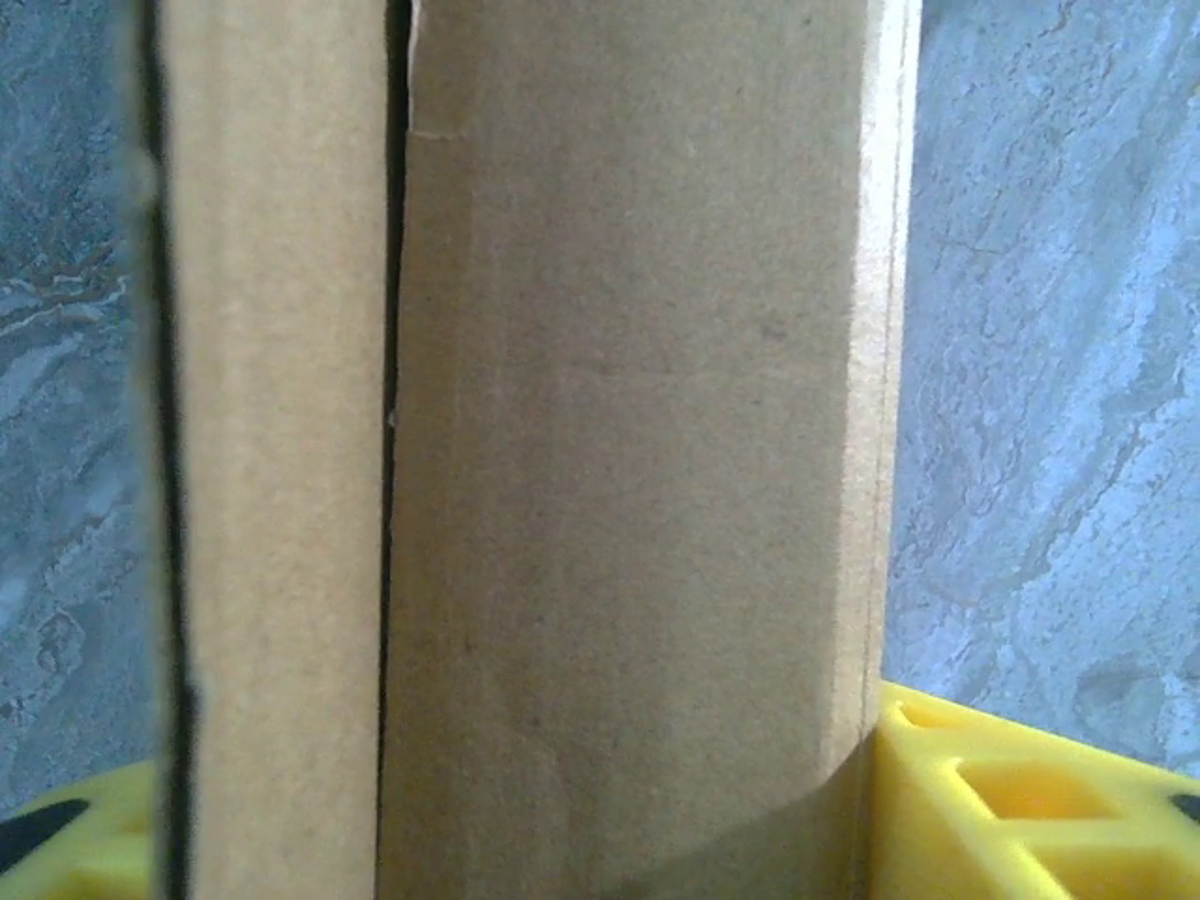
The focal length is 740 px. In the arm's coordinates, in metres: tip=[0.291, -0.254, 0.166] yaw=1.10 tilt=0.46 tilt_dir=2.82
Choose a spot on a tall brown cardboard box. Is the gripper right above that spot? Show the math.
Tall brown cardboard box: at (657, 205)
Where the gripper would land: (619, 727)
Gap right in the image: about 0.005 m
Gap up in the image: about 0.058 m
Image right, in the arm's axes = (cos(yaw), sin(yaw)) = (cos(1.10), sin(1.10)) = (0.454, 0.891)
Image up, in the arm's axes = (-sin(yaw), cos(yaw)) = (-0.891, 0.454)
Move = gap right * image right + gap up * image up = 0.005 * (0.454, 0.891) + 0.058 * (-0.891, 0.454) = (-0.049, 0.031) m
New position = tip + move = (0.291, -0.254) + (-0.049, 0.031) = (0.242, -0.223) m
Distance to move = sqrt((-0.049)^2 + 0.031^2) = 0.058 m
Lined up (within 0.02 m)? 0.058 >= 0.02, so no
